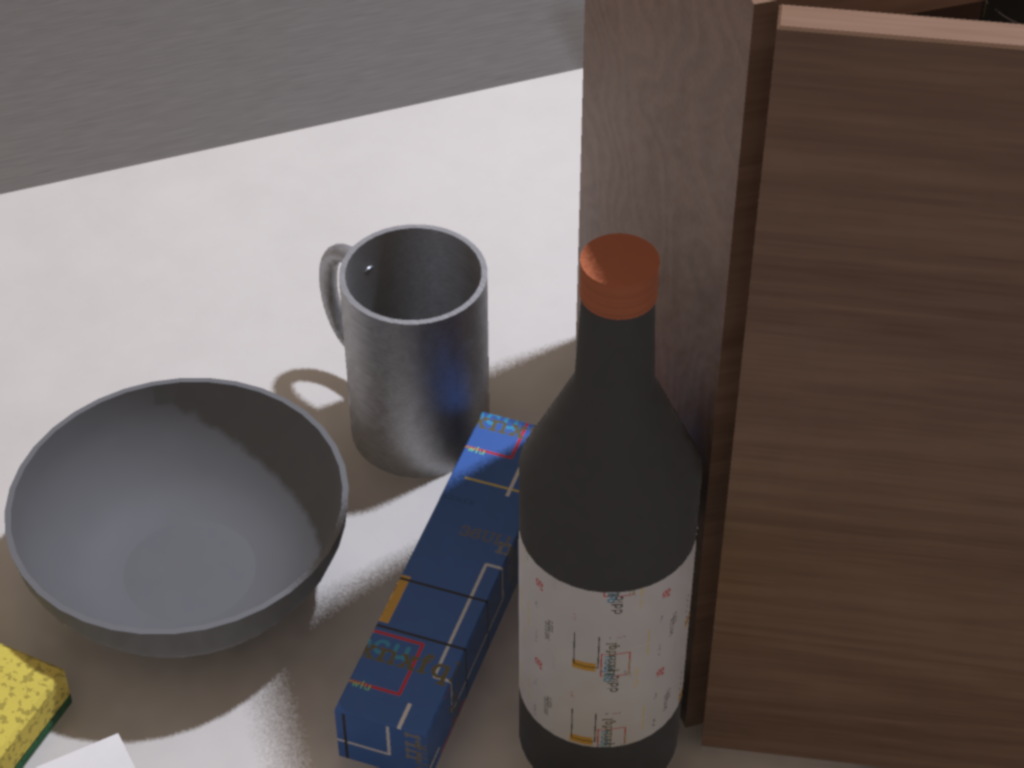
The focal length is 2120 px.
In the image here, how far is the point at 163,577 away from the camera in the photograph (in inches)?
42.19

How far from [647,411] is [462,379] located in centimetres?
26.1

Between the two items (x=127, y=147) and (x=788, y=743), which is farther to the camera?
(x=127, y=147)

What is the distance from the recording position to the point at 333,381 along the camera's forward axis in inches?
46.27

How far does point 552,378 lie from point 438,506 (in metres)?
0.146

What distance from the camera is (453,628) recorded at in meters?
1.006

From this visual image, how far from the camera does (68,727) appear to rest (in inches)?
39.84

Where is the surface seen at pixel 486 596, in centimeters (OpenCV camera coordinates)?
(-1.2, 10.2, 101.9)

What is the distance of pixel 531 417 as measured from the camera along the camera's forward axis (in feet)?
3.791

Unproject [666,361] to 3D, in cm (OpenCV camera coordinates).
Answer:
(6.6, -1.0, 91.1)

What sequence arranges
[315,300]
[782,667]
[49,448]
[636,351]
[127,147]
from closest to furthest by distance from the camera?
[636,351]
[782,667]
[49,448]
[315,300]
[127,147]

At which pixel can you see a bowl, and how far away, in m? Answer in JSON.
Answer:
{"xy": [178, 515], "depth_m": 1.100}

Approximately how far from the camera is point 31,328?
1.205 metres

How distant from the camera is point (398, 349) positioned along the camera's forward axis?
105.8cm

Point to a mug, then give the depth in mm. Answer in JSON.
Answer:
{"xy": [411, 363], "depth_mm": 1064}

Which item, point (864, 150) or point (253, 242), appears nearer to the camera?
point (864, 150)

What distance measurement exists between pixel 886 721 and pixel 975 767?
2.05 inches

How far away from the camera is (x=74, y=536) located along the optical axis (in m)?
1.075

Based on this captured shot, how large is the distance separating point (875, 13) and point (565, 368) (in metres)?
0.492
